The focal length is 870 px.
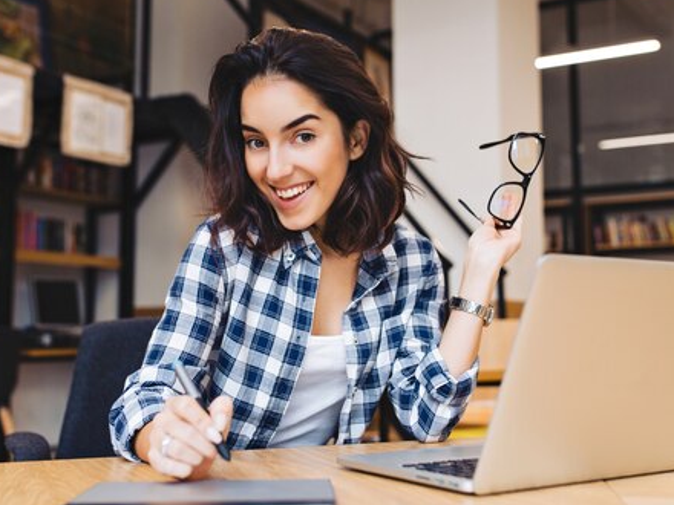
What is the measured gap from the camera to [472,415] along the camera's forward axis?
118 inches

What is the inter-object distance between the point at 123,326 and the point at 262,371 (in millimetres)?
346

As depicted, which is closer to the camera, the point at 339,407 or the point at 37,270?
the point at 339,407

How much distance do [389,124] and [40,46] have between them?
448 cm

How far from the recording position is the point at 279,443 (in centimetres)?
140

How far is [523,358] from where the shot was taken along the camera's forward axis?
76cm

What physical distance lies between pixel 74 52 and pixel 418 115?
2.23 m

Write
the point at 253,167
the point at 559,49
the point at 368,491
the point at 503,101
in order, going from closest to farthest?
1. the point at 368,491
2. the point at 253,167
3. the point at 503,101
4. the point at 559,49

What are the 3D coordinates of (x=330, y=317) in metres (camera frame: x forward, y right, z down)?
(1.44, -0.01, 0.11)

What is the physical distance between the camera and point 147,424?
1.07m

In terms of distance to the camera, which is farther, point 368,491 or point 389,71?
point 389,71

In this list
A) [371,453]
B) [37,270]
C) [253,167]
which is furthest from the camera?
[37,270]

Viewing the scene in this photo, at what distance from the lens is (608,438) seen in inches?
35.0

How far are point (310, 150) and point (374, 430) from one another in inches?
130

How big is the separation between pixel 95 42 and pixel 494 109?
2637mm

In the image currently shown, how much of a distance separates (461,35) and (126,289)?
2996 mm

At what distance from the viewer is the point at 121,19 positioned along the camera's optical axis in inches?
234

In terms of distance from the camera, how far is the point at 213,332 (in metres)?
1.32

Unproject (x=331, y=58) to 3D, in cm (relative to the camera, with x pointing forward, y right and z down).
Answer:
(139, -1, -31)

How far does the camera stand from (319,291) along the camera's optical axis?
1450mm

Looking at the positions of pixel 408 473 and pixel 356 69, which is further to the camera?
pixel 356 69

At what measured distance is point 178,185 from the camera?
6321 millimetres

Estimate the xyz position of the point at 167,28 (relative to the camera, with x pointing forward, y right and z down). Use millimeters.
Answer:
(6316, -1225, -1626)
